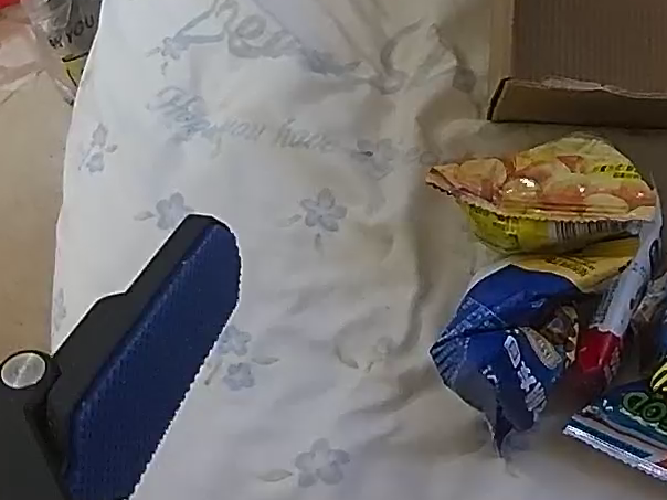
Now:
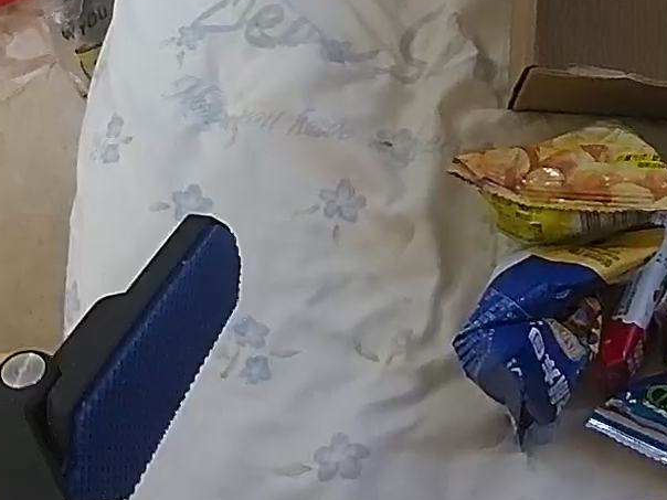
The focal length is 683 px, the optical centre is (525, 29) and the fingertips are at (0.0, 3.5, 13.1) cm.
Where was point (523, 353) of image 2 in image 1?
[498, 360]
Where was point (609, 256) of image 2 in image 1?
[585, 265]
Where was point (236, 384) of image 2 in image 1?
[220, 391]
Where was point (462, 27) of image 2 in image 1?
[442, 38]
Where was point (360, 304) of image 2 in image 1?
[341, 312]
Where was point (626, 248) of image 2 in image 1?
[602, 258]
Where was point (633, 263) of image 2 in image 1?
[608, 272]
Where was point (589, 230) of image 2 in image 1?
[565, 239]
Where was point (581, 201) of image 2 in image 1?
[556, 211]
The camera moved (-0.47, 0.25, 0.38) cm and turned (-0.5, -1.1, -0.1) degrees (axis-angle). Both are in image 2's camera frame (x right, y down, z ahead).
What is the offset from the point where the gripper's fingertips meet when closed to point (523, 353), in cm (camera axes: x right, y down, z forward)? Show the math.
In image 1: (498, 360)
Lens distortion: too large to triangulate
Depth ≈ 22.1 cm
Right of the camera ≈ -0.1 cm
Down from the camera ≈ 11.4 cm
Offset = (right, down, depth) − fingertips = (-0.1, 11.4, 22.1) − (0.0, 3.5, 13.1) = (-0.1, 7.9, 9.0) cm
Between the fingers? no
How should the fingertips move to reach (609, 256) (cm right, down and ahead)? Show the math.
In image 1: (585, 265)
Lens distortion: too large to triangulate
Depth ≈ 24.5 cm
Right of the camera ≈ 3.1 cm
Down from the camera ≈ 8.5 cm
Offset = (right, down, depth) − fingertips = (3.1, 8.5, 24.5) − (0.0, 3.5, 13.1) = (3.1, 5.0, 11.4) cm
Between the fingers? no
